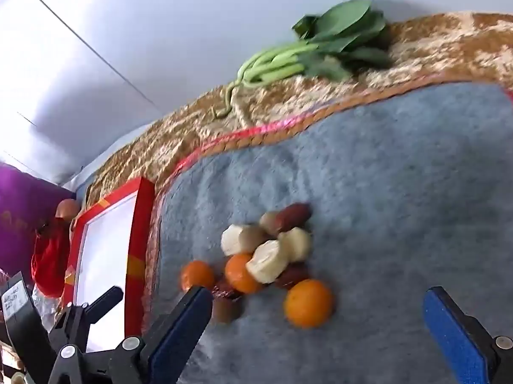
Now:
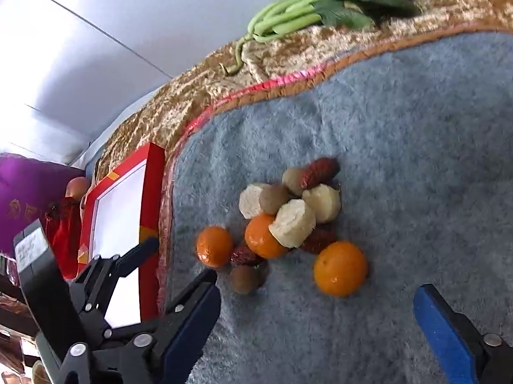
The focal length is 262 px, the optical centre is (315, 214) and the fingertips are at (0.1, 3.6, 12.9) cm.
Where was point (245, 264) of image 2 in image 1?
[225, 297]
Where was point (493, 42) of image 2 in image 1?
[459, 92]
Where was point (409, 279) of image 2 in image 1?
[371, 313]
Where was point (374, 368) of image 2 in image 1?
out of view
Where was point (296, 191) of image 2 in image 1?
[272, 233]
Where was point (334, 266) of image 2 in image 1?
[303, 301]
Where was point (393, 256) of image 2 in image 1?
[357, 293]
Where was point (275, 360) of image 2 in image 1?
out of view
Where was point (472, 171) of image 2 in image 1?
[432, 215]
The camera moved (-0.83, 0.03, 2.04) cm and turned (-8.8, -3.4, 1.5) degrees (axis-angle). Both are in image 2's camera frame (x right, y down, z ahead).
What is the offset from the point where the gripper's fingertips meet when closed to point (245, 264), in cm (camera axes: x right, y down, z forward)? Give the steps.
In image 1: (225, 297)
Lens distortion: small
Without the rotation = (225, 297) rotated by (8.8, 3.4, -1.5) degrees = (246, 255)
Parallax in y = 255 − 264 = -9 px, too small to triangulate
Depth by eye ≈ 20.1 cm
Right of the camera ≈ -5.5 cm
Down from the camera ≈ 4.0 cm
Offset = (right, down, depth) − fingertips = (-5.5, 4.0, 20.1) − (0.1, 3.6, 12.9) = (-5.6, 0.4, 7.2) cm
Is that point where the fingertips would close? no
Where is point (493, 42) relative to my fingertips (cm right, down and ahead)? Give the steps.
In image 1: (459, 92)
Lens distortion: too large to triangulate
Depth by eye ≈ 12.9 cm
Right of the camera ≈ 13.4 cm
Down from the camera ≈ -12.9 cm
Offset = (right, down, depth) − fingertips = (13.4, -12.9, 12.9) − (0.1, 3.6, 12.9) = (13.3, -16.5, 0.0) cm
Is that point where the fingertips would close? no
